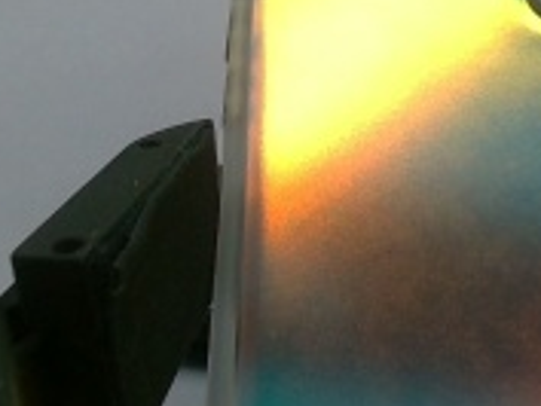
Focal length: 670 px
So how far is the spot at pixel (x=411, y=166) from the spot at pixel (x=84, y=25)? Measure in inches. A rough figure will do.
Around 11in.
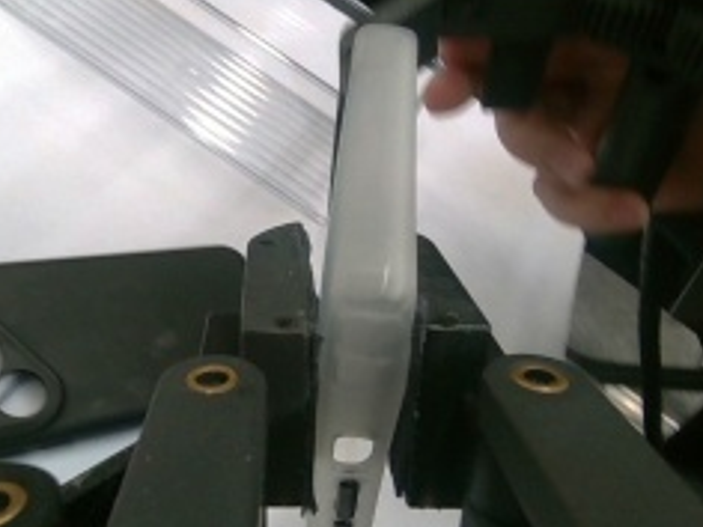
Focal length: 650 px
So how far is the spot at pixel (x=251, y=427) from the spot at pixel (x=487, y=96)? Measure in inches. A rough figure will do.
Around 7in.
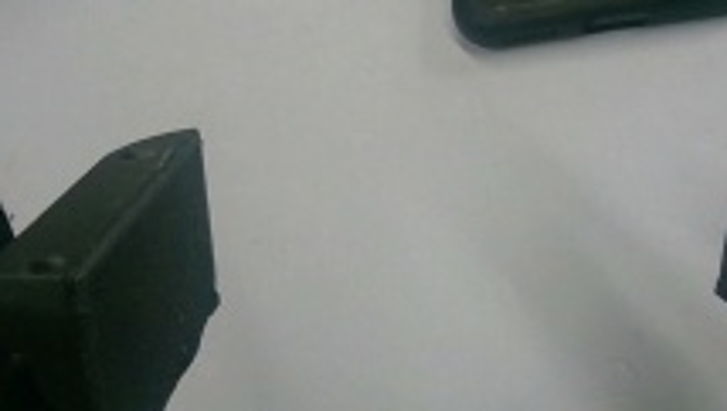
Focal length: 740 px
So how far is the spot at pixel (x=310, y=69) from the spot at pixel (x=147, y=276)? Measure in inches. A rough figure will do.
Around 5in.
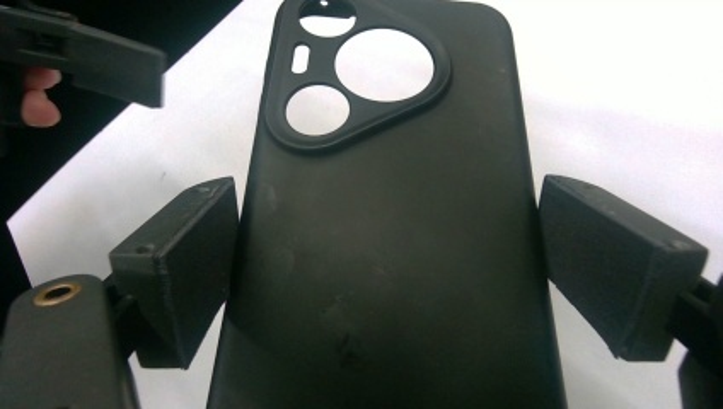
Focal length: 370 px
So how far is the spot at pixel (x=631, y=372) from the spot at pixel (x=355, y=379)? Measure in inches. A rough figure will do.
Around 5in.
